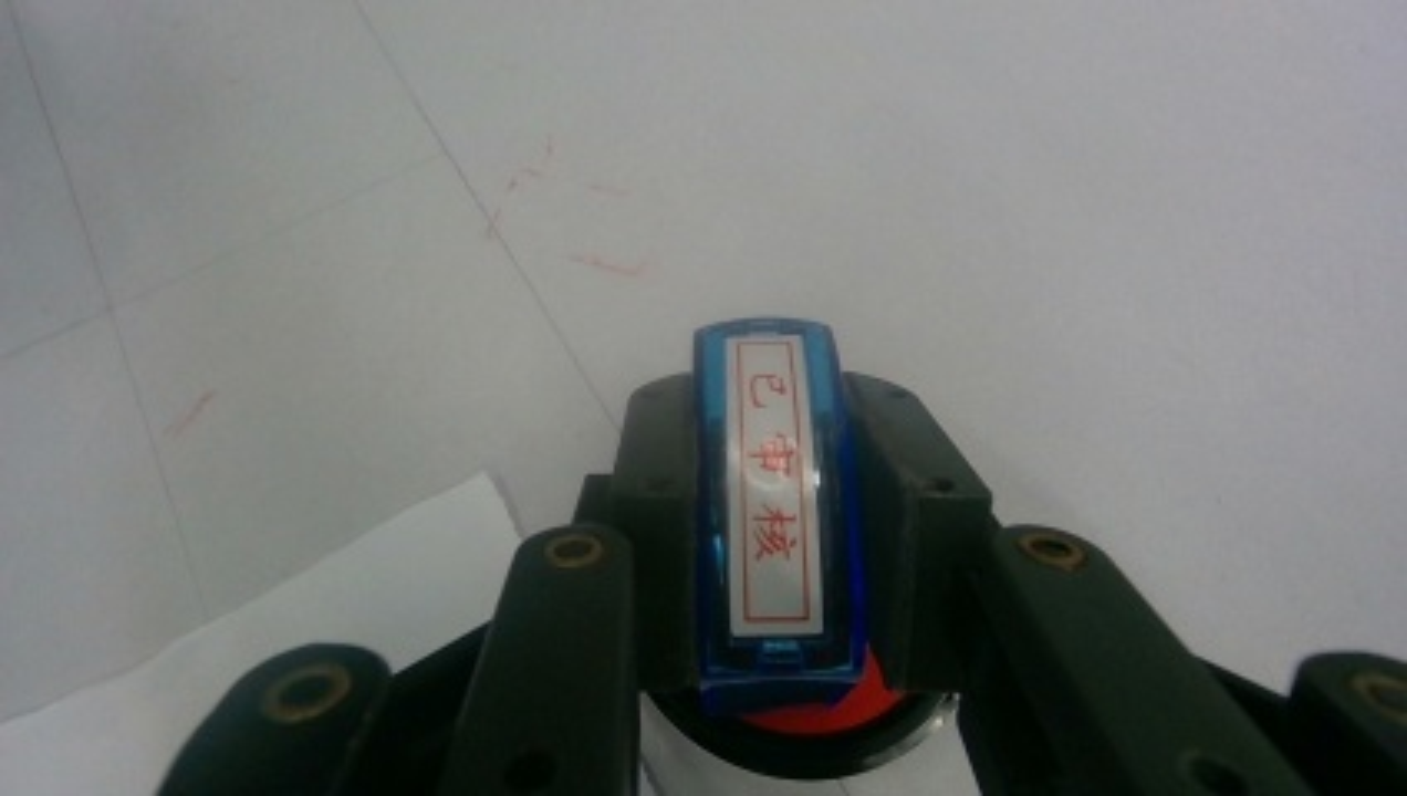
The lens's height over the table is 0.15 meters.
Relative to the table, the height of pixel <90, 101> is 0.00 meters.
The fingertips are 0.04 meters off the table.
